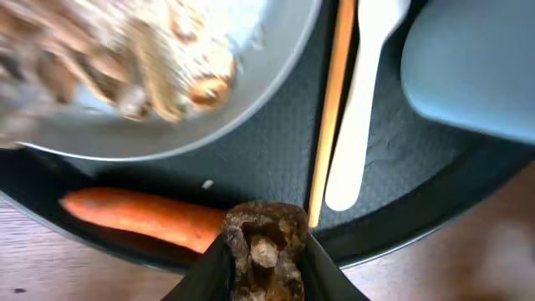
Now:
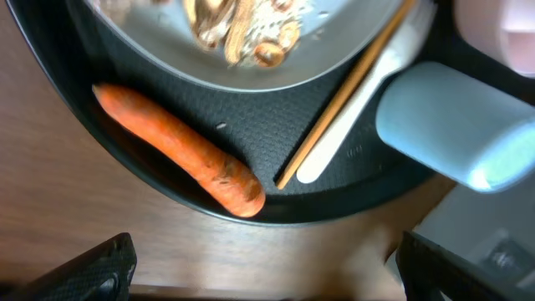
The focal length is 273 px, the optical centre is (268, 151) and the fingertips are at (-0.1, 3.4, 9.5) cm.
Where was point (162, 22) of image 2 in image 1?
[93, 115]
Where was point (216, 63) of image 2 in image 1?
[161, 128]
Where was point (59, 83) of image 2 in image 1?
[33, 210]
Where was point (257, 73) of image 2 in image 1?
[211, 116]
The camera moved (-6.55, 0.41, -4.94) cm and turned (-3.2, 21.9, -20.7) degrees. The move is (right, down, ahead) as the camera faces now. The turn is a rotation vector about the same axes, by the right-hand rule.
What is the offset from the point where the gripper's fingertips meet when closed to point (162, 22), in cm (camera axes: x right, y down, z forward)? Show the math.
In image 1: (93, 115)
Lens distortion: small
Without the rotation = (93, 115) rotated by (3.2, -21.9, 20.7) degrees = (-74, -31)
Shift in x = -74 - 162 = -236 px
Pixels from centre = -74 - 268 = -342 px
Depth = (focal length * move right - pixels from centre * move ahead) / shift = (273 * (-6.55) - (-342) * (-4.94)) / (-236) = (-1788.15 - 1689.48) / (-236) = -3477.63 / (-236) = 14.7 cm
Right of the camera = (x - centre x) * depth / focal length = (162 - 268) * 14.7 / 273 = -5.7 cm
Down from the camera = (y - centre y) * depth / focal length = (22 - 151) * 14.7 / 273 = -6.9 cm
From the fingertips = (right, down, depth) - fingertips = (-5.7, -6.9, 14.7) - (-0.1, 3.4, 9.5) = (-5.6, -10.3, 5.2) cm
Would closing now pinch that exact spot? no
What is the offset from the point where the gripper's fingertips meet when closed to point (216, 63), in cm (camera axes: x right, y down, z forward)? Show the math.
In image 1: (161, 128)
Lens distortion: small
Without the rotation = (161, 128) rotated by (3.2, -21.9, 20.7) degrees = (36, 36)
Shift in x = 36 - 216 = -180 px
Pixels from centre = 36 - 268 = -232 px
Depth = (focal length * move right - pixels from centre * move ahead) / shift = (273 * (-6.55) - (-232) * (-4.94)) / (-180) = (-1788.15 - 1146.08) / (-180) = -2934.23 / (-180) = 16.3 cm
Right of the camera = (x - centre x) * depth / focal length = (216 - 268) * 16.3 / 273 = -3.1 cm
Down from the camera = (y - centre y) * depth / focal length = (63 - 151) * 16.3 / 273 = -5.3 cm
From the fingertips = (right, down, depth) - fingertips = (-3.1, -5.3, 16.3) - (-0.1, 3.4, 9.5) = (-3.0, -8.7, 6.8) cm
Would closing now pinch that exact spot? no
